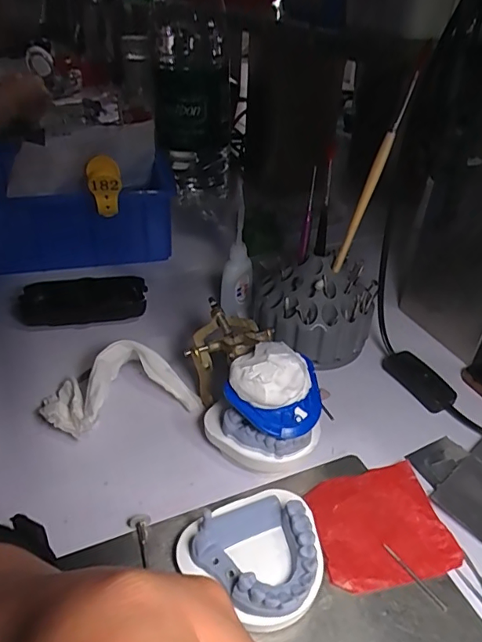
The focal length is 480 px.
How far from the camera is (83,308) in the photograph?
455 millimetres

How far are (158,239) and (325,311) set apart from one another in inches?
8.91

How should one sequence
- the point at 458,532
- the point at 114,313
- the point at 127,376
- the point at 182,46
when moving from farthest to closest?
the point at 182,46, the point at 114,313, the point at 127,376, the point at 458,532

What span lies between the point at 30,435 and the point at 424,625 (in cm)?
43.7

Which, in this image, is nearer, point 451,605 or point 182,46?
point 451,605

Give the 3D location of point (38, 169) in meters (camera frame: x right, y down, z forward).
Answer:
(-0.194, -0.146, 0.462)

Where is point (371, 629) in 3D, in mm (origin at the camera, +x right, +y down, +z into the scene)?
(68, 162, 251)

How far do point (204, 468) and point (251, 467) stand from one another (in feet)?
0.105

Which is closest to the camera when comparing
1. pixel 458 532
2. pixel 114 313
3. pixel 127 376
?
pixel 458 532

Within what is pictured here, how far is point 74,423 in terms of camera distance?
339 mm

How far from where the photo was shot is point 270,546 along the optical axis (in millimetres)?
273

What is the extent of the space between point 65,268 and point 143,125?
19.7 centimetres

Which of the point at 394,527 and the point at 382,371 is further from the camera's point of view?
the point at 382,371

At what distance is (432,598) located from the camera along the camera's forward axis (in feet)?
0.869

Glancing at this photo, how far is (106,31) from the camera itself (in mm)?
1546

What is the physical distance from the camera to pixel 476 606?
0.861 ft

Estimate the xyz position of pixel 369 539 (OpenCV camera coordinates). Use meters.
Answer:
(0.077, 0.131, 0.289)

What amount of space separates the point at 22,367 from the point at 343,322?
322mm

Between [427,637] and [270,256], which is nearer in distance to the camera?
[427,637]

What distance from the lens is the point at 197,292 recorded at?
49.1cm

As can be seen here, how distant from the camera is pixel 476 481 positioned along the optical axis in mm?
318

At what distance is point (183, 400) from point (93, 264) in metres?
0.244

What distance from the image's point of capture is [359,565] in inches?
10.88
